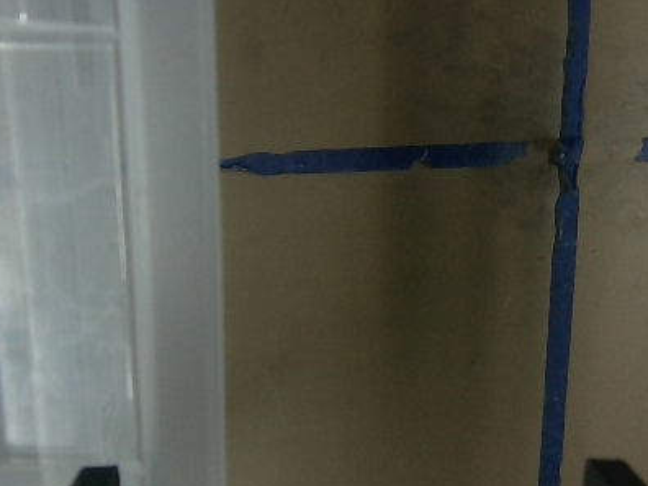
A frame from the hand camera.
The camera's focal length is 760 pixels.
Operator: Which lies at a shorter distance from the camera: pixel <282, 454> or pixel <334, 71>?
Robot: Pixel <334, 71>.
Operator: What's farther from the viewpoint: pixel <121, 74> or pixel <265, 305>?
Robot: Pixel <265, 305>.
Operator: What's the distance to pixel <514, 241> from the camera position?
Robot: 32.2 cm.
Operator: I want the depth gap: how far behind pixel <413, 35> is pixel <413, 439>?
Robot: 5.6 cm.
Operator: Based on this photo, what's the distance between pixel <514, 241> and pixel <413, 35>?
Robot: 9.7 cm.
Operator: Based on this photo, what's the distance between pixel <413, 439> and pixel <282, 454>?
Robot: 6.0 cm.
